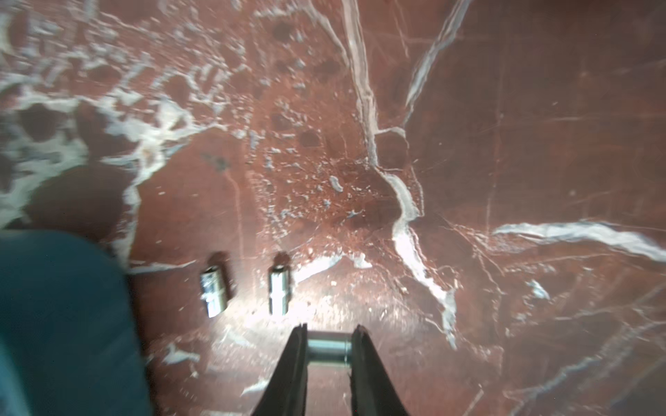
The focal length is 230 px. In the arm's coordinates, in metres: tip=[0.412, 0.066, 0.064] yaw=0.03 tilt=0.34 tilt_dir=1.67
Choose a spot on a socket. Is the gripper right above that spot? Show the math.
Socket: at (328, 348)
Going straight down, the gripper lands at: (329, 338)
Offset right in the image ≈ 0.000 m
Offset up in the image ≈ -0.002 m
Image right, in the arm's axes = (cos(yaw), sin(yaw)) = (cos(0.03), sin(0.03)) = (1.000, 0.030)
Image up, in the arm's axes = (-sin(yaw), cos(yaw)) = (-0.030, 1.000)
Move = offset right · image right + offset up · image up = 0.000 · (1.000, 0.030) + (-0.002) · (-0.030, 1.000) = (0.000, -0.002) m
New position = tip + move = (0.412, 0.066) + (0.000, -0.002) = (0.412, 0.064) m
Length of the move = √(0.000² + (-0.002)²) = 0.002 m
Lined up (within 0.02 m)? 0.002 < 0.02, so yes
